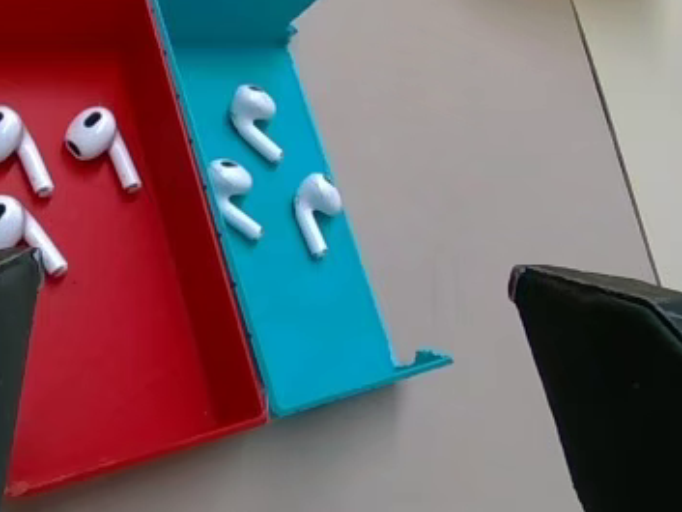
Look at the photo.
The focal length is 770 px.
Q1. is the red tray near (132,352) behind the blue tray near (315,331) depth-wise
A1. No

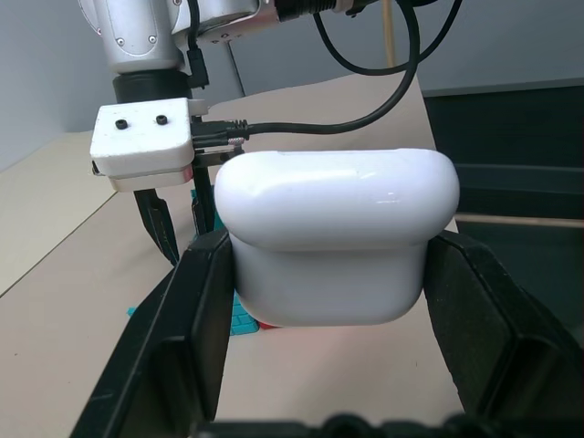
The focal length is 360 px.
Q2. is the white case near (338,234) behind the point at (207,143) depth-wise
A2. No

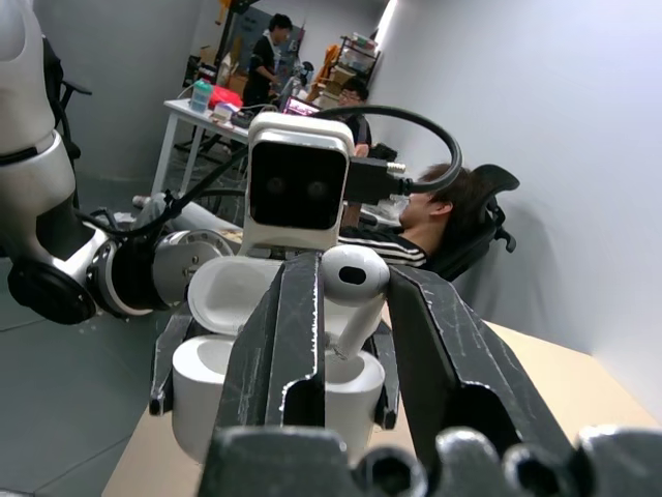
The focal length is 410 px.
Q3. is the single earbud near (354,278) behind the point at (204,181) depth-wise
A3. No

